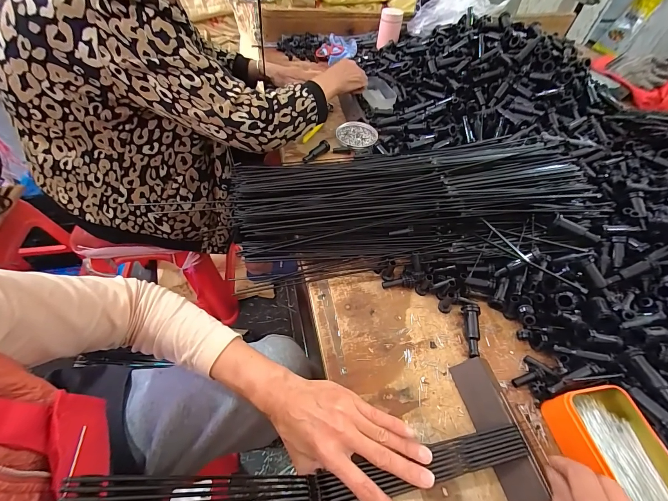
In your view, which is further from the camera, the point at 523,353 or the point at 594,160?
the point at 594,160

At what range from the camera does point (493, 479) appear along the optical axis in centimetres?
31.4

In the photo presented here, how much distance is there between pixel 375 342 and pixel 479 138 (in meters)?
0.500

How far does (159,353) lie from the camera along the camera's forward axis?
1.235ft

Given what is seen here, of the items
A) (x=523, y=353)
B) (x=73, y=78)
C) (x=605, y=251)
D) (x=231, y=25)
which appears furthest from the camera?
(x=231, y=25)

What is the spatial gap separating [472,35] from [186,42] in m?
0.643

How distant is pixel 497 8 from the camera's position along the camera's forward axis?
0.794 m

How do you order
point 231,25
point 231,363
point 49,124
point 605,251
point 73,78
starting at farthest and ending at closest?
point 231,25, point 49,124, point 73,78, point 605,251, point 231,363

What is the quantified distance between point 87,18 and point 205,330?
46.4 centimetres

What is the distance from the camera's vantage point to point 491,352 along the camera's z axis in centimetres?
39.6

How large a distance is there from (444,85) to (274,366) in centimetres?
69.8

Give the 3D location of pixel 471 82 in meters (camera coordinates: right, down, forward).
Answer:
(0.307, -0.374, 0.677)

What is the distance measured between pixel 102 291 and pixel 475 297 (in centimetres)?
47.6

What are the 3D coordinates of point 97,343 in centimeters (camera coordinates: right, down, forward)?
(-26.4, 10.4, 34.0)

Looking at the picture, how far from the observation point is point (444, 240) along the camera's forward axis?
463 millimetres

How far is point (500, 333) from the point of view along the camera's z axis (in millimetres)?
415

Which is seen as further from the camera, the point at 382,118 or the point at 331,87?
the point at 382,118

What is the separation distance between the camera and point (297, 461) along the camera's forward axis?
317mm

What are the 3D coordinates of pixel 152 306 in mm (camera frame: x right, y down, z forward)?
(-227, 70, 379)

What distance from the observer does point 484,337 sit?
16.05 inches

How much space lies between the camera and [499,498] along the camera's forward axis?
11.95 inches

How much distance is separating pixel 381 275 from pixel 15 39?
0.653 meters

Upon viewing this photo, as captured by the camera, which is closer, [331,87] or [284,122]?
[284,122]
